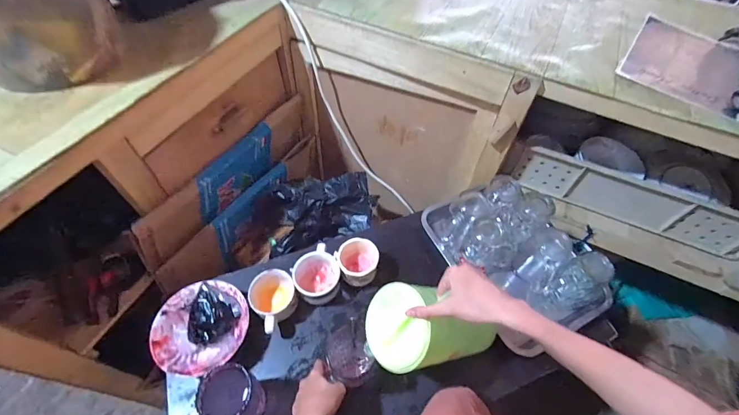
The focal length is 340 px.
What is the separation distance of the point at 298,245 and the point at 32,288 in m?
0.526

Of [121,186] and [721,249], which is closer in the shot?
[121,186]

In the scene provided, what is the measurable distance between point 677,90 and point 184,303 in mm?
975

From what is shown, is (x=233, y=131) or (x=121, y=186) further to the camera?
(x=233, y=131)

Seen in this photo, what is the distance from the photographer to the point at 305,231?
2.735ft

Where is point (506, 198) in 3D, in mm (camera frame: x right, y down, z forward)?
(283, -18, 699)

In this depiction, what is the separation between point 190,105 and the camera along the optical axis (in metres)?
0.652

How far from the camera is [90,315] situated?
0.676 m

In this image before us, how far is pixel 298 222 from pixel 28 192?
0.449 m

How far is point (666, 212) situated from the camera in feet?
2.558

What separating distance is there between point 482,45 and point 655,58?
0.330 meters

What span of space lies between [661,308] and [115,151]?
1.637 metres

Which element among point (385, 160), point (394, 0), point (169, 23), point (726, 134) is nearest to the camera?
point (726, 134)

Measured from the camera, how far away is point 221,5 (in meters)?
0.712

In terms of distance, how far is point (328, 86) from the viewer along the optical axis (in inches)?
34.82

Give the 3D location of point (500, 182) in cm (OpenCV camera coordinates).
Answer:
(27.3, -5.2, 70.9)

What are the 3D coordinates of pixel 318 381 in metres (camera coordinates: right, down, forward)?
(-0.074, 0.251, 0.506)

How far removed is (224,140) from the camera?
75.8 centimetres

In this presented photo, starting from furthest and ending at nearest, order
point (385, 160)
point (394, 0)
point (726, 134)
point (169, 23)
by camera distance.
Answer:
1. point (385, 160)
2. point (394, 0)
3. point (169, 23)
4. point (726, 134)

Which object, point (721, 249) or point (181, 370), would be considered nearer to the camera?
point (181, 370)

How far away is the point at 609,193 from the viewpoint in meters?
0.880

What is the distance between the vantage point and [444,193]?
0.982 meters

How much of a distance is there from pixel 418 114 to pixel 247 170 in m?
0.439
